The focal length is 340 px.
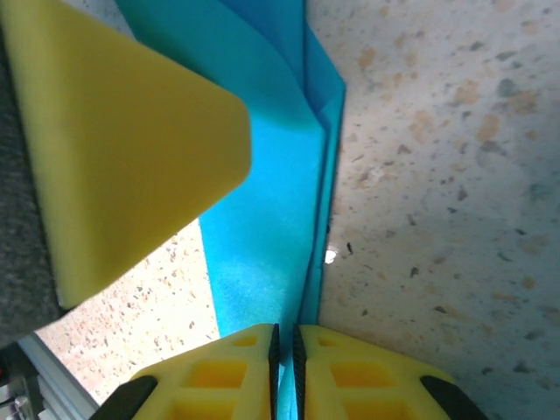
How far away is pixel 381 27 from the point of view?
65 mm

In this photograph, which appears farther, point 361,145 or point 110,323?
point 110,323

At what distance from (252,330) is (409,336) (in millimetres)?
36

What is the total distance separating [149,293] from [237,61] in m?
0.10

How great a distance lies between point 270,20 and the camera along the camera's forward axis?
76 millimetres

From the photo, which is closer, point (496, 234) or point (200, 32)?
point (496, 234)

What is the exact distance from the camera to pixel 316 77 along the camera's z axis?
0.244 feet

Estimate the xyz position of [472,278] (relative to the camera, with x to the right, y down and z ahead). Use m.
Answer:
(0.036, 0.012, 0.065)

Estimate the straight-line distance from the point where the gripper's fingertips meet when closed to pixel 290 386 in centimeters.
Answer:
1.6

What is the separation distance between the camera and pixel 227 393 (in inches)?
2.25

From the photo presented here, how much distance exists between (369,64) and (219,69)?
0.134ft

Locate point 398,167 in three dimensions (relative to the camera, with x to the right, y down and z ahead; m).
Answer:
(0.024, -0.009, 0.069)

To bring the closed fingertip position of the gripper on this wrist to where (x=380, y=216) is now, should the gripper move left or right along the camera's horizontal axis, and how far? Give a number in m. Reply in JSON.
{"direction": "right", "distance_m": 0.020}

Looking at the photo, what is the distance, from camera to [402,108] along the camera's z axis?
0.216ft

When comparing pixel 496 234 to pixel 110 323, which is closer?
pixel 496 234

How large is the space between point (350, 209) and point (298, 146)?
19mm

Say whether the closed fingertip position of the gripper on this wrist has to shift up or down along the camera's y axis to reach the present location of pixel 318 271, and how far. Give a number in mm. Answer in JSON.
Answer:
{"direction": "up", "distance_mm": 20}

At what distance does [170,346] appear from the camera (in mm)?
146

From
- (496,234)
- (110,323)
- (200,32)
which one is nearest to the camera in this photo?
(496,234)

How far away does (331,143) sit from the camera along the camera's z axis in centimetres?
7.6

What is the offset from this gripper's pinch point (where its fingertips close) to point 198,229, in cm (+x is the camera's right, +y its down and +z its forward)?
(-2.9, -2.9, 2.2)

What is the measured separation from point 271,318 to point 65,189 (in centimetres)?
7.2

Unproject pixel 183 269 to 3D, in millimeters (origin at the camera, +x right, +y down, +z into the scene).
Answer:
(-36, 20, 126)

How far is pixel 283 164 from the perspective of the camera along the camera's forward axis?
0.08 m

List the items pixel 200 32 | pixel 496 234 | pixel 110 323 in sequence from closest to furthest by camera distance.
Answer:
pixel 496 234 → pixel 200 32 → pixel 110 323

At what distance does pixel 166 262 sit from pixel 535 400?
4.55 inches

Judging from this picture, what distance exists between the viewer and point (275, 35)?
0.08m
